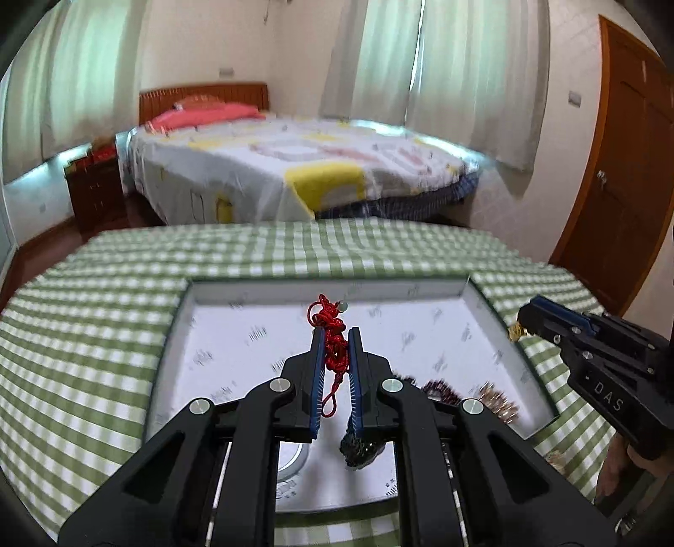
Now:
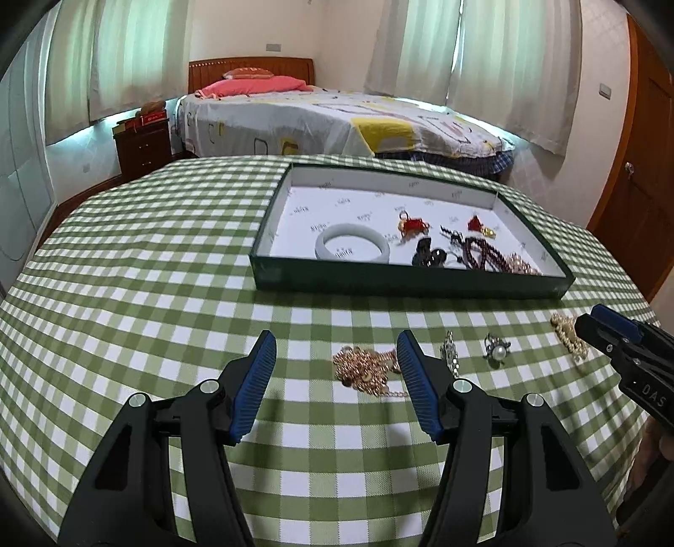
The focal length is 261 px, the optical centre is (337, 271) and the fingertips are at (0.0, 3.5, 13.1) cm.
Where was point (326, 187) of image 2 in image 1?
[239, 304]
